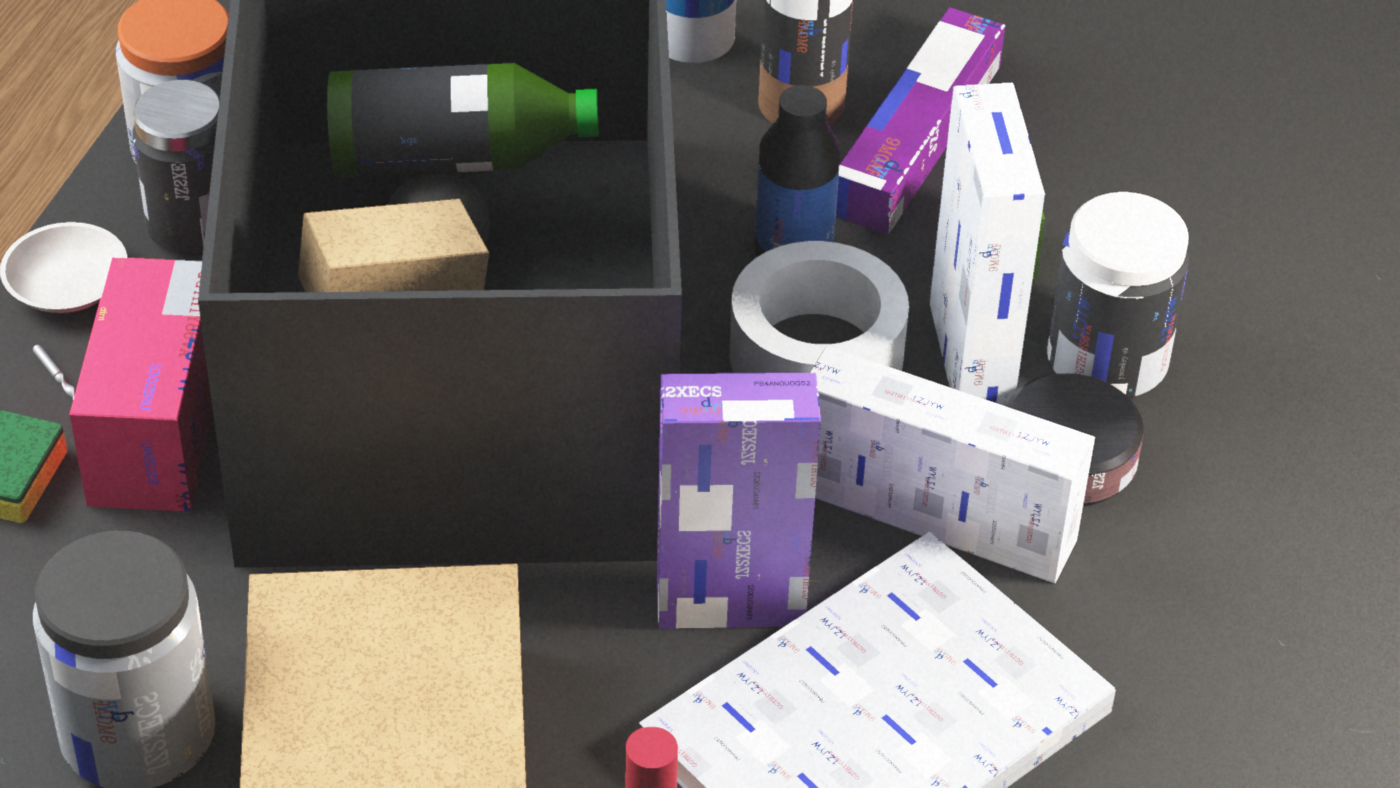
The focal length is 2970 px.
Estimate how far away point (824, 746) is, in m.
1.645
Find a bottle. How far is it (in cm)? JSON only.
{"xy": [449, 119], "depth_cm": 185.6}
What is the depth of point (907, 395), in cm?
173.5
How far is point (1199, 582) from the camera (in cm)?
176.2
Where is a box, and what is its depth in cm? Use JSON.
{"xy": [915, 121], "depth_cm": 198.8}
